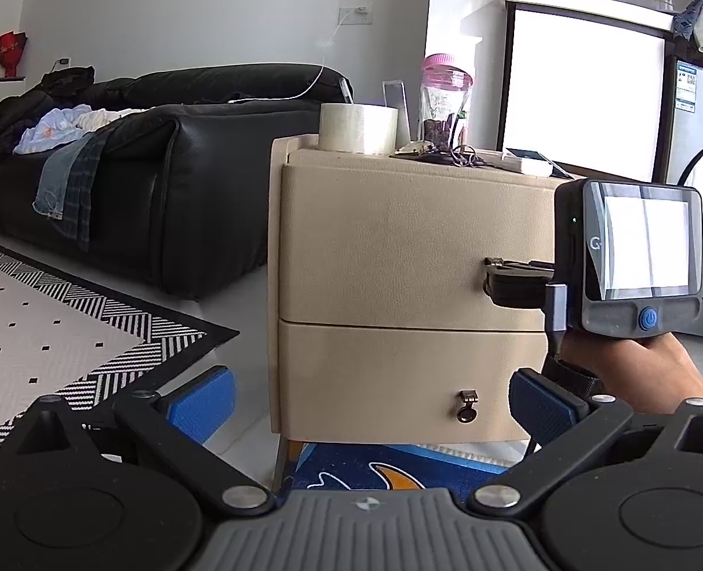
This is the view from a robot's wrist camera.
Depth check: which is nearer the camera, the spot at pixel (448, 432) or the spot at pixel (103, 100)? the spot at pixel (448, 432)
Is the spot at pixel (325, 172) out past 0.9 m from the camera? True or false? false
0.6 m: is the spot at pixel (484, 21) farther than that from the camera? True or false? true
